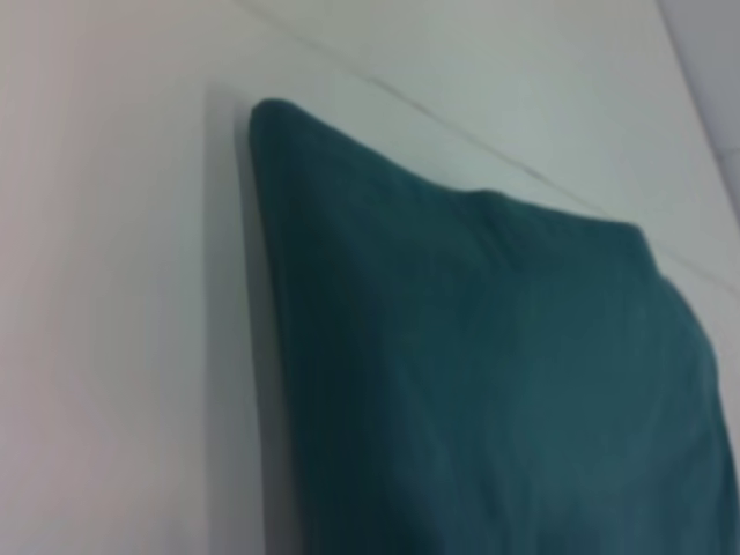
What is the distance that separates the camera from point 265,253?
259 millimetres

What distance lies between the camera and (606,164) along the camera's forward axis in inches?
22.63

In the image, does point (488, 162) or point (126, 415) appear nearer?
point (126, 415)

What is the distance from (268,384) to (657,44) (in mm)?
828

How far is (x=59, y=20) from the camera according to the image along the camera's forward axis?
23.3 cm

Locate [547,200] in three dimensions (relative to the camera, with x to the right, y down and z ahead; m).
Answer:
(0.121, -0.054, 0.464)

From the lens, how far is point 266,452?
224 millimetres

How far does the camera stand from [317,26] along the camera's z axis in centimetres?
34.5

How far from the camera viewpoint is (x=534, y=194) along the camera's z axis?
452 mm

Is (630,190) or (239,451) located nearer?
(239,451)

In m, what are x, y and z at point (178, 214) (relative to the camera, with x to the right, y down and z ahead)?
(-0.062, -0.023, 0.237)

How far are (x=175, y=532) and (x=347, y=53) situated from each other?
248 millimetres

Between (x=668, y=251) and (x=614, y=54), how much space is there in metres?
0.24

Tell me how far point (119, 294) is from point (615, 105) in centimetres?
56.9

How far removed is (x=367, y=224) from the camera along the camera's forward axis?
26.5 centimetres

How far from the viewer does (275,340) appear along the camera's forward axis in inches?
9.71

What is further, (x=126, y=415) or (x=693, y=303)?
(x=693, y=303)

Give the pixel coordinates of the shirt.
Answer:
[486, 382]
